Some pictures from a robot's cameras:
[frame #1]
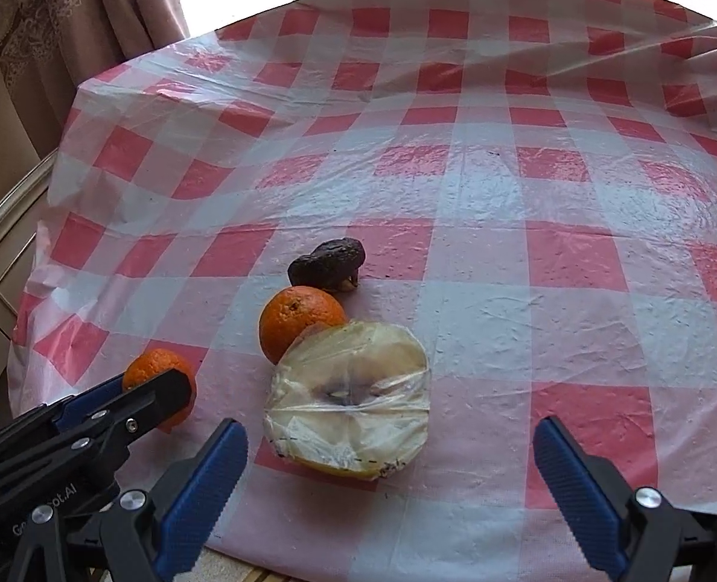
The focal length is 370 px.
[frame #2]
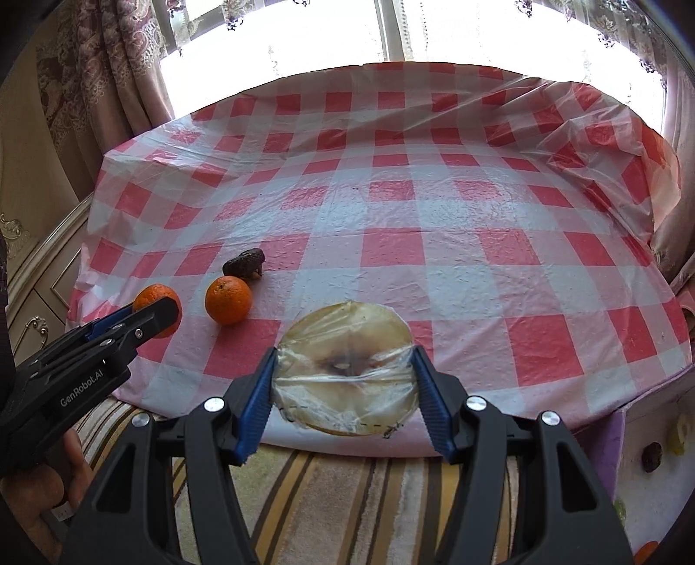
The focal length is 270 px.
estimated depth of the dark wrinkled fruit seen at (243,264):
8.8 in
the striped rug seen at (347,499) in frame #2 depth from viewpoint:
4.2 in
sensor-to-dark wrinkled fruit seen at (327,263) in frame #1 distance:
7.2 in
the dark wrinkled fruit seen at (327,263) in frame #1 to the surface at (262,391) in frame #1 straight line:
2.8 in
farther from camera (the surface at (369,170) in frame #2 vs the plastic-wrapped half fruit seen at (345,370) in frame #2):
The surface at (369,170) in frame #2
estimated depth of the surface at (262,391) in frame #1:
6.9 in
